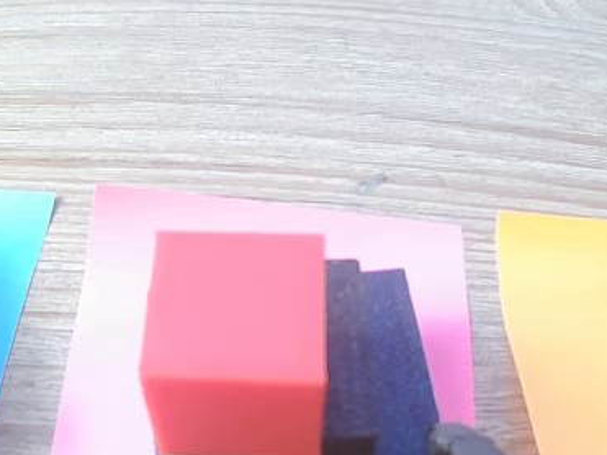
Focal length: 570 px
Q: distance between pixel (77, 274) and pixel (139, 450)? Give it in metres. 0.084
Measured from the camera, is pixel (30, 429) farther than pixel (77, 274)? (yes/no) No
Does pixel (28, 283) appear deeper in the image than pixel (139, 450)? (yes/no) Yes
